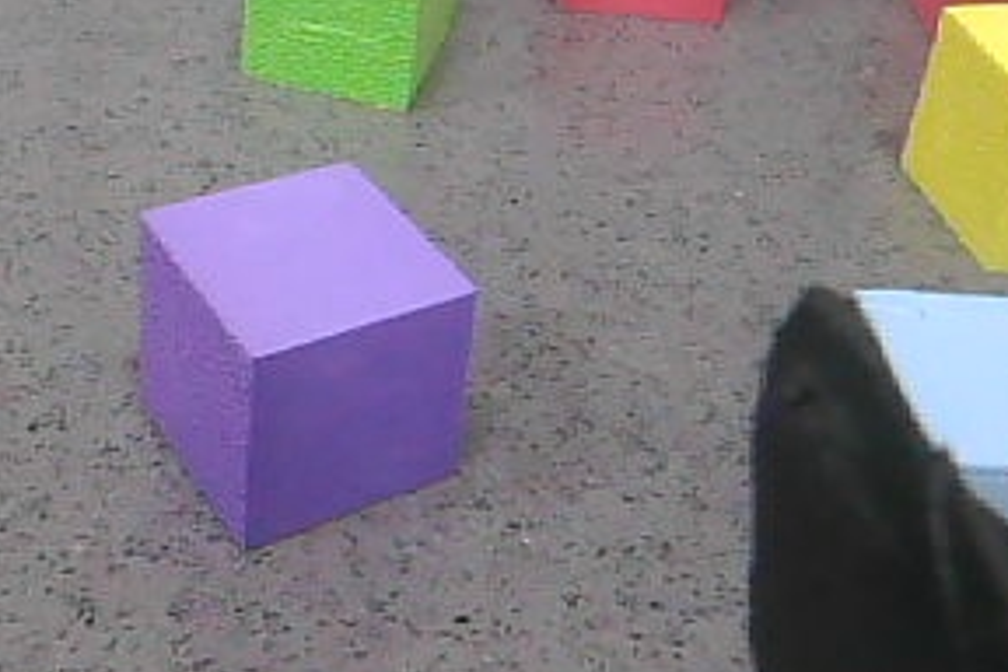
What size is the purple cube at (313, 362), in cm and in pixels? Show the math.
Real size ≈ 8.1 cm
Opposite edges: (269, 183), (350, 509)
Size in the image = √((350 - 269)² + (509 - 183)²) = 336 px
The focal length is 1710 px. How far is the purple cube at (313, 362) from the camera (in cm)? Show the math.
Depth = focal length × real size / size in the image = 1710 × 8.1 / 336 = 41.2 cm
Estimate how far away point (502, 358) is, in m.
0.47
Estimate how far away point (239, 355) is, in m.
0.38
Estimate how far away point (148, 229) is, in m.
0.41
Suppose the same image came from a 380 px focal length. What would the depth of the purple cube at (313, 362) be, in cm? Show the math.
Depth = focal length × real size / size in the image = 380 × 8.1 / 336 = 9.2 cm
